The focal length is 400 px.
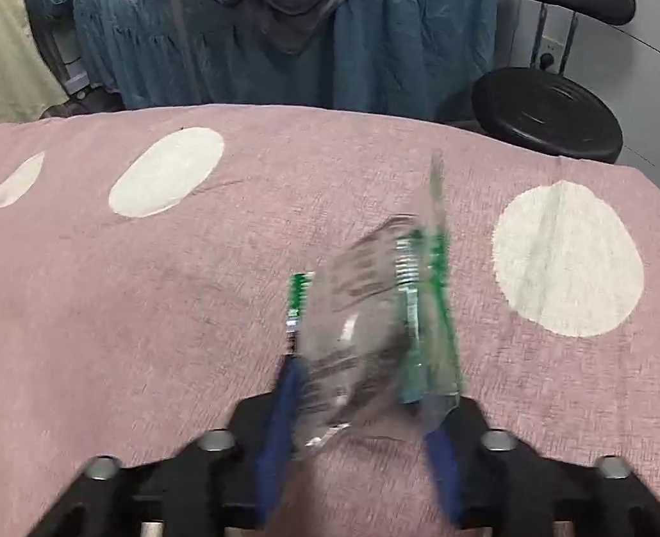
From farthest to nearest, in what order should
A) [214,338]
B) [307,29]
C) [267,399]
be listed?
[307,29] → [214,338] → [267,399]

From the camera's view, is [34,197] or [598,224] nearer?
[598,224]

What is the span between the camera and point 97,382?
0.134 metres

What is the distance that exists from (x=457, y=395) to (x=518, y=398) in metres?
0.027

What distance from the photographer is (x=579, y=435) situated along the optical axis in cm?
9.4

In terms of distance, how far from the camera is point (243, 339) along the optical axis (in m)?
0.135

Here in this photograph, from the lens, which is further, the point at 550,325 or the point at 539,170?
the point at 539,170

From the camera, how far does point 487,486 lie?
0.221 ft

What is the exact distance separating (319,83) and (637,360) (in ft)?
1.905

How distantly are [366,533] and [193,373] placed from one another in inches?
3.12

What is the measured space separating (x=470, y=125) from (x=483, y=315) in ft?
2.537

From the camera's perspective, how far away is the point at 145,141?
0.221 meters

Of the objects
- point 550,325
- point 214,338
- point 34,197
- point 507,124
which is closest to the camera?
point 550,325

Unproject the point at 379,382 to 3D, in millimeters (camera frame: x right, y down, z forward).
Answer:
(12, 28, 94)

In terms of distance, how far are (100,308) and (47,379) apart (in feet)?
0.143

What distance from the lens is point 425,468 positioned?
0.102m

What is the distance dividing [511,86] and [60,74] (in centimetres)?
195.3

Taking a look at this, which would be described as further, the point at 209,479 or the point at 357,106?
the point at 357,106

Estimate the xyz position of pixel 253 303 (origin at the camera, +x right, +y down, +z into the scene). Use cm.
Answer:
(-2.8, 1.3, 14.2)

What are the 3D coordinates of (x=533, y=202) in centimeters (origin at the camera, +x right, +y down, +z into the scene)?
(8.1, -2.7, 14.2)

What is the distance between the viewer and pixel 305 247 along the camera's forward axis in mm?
152

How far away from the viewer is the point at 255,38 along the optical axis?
50.3 centimetres

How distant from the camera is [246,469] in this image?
72 millimetres
